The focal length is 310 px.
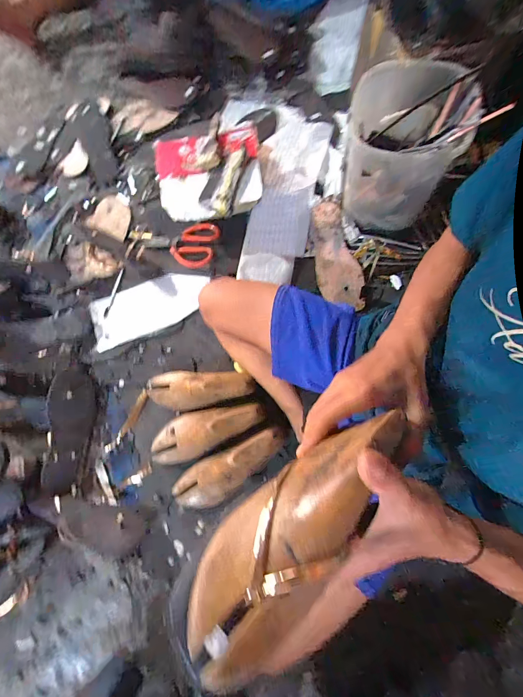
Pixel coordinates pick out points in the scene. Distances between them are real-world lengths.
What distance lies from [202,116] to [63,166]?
406 millimetres

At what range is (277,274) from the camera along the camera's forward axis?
0.69 metres

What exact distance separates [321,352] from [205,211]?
0.40 metres

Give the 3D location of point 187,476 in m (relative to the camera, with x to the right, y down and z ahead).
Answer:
(-0.145, 0.251, 0.609)

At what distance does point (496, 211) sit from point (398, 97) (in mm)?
432

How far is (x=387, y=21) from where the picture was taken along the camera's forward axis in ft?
1.81

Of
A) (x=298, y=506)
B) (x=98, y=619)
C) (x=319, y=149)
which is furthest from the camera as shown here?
(x=319, y=149)

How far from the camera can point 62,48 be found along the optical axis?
96.3cm

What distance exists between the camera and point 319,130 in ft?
2.56

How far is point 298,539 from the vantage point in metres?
0.21

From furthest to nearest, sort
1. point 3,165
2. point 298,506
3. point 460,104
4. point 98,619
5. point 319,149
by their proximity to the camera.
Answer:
point 3,165
point 319,149
point 98,619
point 460,104
point 298,506

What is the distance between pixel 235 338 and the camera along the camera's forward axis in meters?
0.60

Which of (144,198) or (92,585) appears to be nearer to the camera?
(92,585)

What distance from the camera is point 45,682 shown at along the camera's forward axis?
57.4 cm

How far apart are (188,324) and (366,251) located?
0.43 m

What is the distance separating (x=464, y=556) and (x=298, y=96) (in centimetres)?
102.9

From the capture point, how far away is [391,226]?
0.69 metres

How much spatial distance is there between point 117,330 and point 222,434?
35.0 centimetres

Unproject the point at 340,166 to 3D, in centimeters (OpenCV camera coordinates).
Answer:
(19.3, -44.6, 75.8)

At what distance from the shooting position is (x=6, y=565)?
58.1 cm

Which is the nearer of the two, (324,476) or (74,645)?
(324,476)

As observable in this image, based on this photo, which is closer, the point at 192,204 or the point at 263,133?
the point at 192,204

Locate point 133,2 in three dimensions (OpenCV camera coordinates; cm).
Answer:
(-41.7, -112.5, 100.5)
